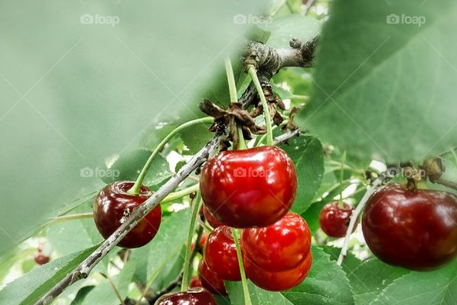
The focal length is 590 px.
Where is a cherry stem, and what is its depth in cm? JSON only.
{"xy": [188, 244], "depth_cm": 15.1}
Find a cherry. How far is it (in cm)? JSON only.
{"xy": [415, 226], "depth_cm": 11.4}
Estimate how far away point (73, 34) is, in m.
0.06
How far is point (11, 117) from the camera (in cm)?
6.5
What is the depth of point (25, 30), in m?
0.06
